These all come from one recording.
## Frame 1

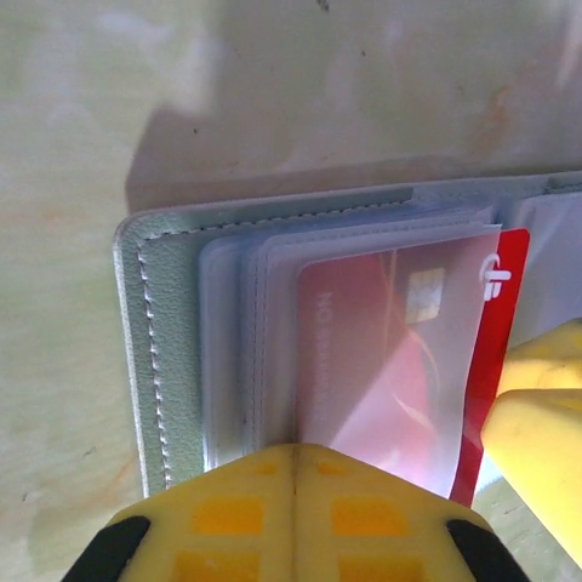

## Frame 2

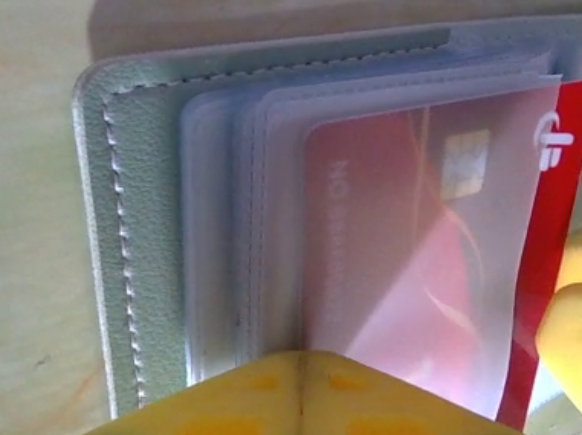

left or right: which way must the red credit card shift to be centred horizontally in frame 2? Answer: left
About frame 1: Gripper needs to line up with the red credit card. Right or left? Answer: right
